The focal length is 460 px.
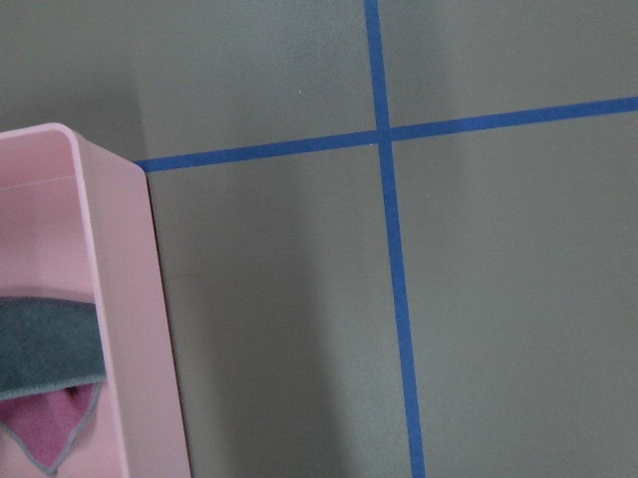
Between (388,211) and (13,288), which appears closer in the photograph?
(388,211)

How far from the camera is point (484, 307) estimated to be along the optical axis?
34.7 cm

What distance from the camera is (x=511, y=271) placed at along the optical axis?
344 mm

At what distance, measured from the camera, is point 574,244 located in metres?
0.34

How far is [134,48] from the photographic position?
0.36 m

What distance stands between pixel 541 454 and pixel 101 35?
472mm

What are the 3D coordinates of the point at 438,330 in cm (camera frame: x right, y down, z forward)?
(9.0, 7.1, 35.0)

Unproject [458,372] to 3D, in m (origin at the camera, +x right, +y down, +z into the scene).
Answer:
(0.105, 0.103, 0.350)

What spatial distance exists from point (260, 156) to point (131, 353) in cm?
16.8

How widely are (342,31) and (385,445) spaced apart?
1.048ft

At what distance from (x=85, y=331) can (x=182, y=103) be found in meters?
0.20

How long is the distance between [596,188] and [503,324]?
0.12m

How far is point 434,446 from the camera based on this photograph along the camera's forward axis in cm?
35.3

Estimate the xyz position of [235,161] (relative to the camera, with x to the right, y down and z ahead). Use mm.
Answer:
(-66, -59, 360)

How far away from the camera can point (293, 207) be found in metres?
0.36

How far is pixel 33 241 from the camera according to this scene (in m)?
0.38

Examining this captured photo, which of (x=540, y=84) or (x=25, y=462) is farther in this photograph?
(x=25, y=462)

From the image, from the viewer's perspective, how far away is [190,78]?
361mm

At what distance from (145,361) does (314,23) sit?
276 millimetres

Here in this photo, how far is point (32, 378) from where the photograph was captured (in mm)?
359

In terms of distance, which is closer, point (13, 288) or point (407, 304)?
point (407, 304)
